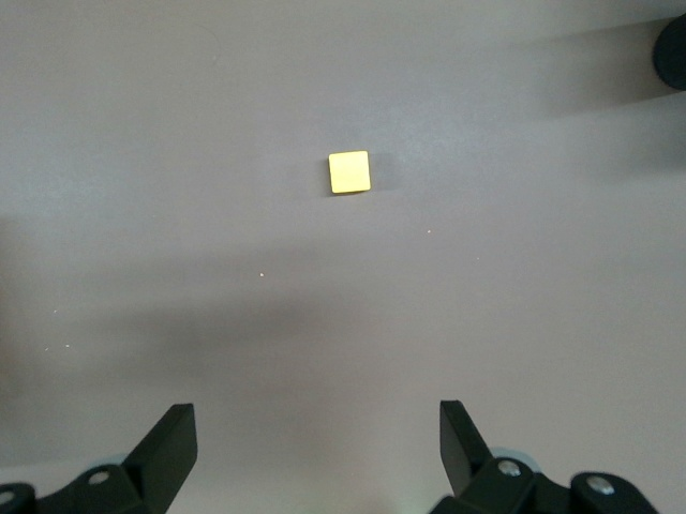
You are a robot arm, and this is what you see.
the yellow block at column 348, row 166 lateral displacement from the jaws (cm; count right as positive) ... 1.8
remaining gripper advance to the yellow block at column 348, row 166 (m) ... 0.376
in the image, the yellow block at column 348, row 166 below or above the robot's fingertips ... above
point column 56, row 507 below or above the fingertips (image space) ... below
